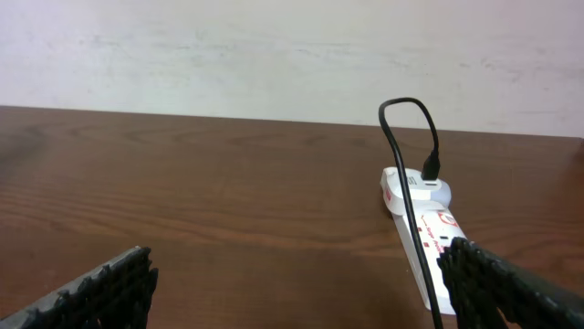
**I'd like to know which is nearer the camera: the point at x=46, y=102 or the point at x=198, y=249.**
The point at x=198, y=249

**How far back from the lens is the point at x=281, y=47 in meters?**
About 0.547 metres

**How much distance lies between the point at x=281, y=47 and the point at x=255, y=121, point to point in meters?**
About 0.153 metres

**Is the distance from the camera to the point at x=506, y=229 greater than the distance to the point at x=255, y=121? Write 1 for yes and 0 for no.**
0

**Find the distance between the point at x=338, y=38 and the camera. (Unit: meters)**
About 0.532 metres

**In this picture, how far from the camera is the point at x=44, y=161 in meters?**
About 0.456 metres

